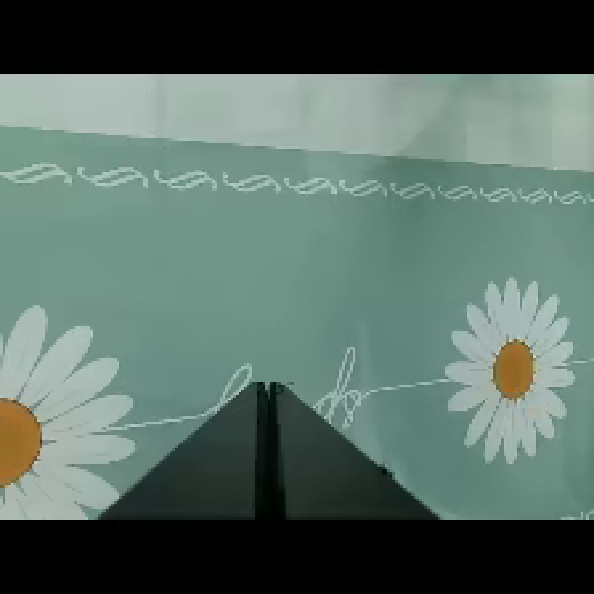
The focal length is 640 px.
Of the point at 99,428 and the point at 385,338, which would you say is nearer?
the point at 99,428

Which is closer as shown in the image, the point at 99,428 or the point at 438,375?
the point at 99,428

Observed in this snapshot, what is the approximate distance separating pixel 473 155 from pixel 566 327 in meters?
0.14

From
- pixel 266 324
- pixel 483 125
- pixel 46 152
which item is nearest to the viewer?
pixel 46 152

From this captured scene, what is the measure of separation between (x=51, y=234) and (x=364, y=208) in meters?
0.17

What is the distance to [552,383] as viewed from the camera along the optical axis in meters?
0.44

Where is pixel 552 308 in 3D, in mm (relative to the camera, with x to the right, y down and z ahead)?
(189, 1, 436)

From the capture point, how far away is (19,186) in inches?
10.65

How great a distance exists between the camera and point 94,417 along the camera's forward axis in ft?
0.95

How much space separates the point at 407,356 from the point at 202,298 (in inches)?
5.29

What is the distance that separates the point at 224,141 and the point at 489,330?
21.1 cm

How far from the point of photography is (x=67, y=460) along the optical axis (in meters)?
0.28

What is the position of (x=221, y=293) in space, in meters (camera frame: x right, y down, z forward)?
(-0.028, -0.007, 0.318)

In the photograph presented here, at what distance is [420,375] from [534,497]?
0.458ft

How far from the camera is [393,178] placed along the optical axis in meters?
0.37

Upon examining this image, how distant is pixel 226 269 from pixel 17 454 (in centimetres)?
12.8

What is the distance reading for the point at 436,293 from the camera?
1.265 feet

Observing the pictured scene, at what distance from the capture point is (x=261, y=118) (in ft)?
1.06

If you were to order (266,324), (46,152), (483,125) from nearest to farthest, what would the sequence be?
(46,152) < (266,324) < (483,125)

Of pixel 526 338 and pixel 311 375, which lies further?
pixel 526 338

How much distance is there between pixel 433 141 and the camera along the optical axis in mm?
379

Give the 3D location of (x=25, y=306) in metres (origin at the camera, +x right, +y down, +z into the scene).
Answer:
(-0.108, -0.001, 0.273)

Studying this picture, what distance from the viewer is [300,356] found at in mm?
342
